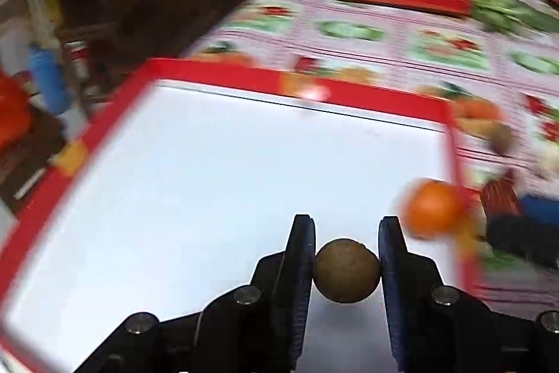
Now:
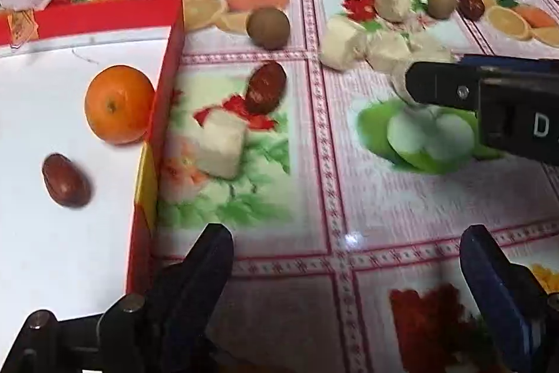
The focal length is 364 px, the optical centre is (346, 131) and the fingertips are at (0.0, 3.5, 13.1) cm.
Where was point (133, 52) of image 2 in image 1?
[404, 134]
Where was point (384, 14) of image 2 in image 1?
out of view
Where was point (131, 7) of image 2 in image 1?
[403, 101]
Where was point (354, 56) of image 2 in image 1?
[557, 170]
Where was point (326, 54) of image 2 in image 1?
[539, 167]
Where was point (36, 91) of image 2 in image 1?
[319, 145]
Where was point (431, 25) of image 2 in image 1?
out of view
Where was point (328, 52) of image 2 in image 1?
[541, 165]
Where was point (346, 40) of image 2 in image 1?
[551, 159]
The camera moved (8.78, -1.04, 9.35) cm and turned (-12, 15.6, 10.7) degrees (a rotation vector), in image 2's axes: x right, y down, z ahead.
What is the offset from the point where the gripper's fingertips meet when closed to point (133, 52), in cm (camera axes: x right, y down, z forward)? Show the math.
Match in image 1: (404, 134)
Lens distortion: too large to triangulate
Depth ≈ 18.4 cm
Right of the camera ≈ -12.5 cm
Down from the camera ≈ -4.7 cm
Offset = (right, down, depth) - fingertips = (-12.5, -4.7, 18.4) - (0.0, 3.5, 13.1) = (-12.5, -8.2, 5.3) cm
Between the fingers? no
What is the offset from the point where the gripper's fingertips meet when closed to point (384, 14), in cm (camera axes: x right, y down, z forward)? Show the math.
Match in image 1: out of view, so can't triangulate
Depth ≈ 24.0 cm
Right of the camera ≈ 2.6 cm
Down from the camera ≈ -8.1 cm
Offset = (right, down, depth) - fingertips = (2.6, -8.1, 24.0) - (0.0, 3.5, 13.1) = (2.6, -11.6, 10.9) cm
Between the fingers? no
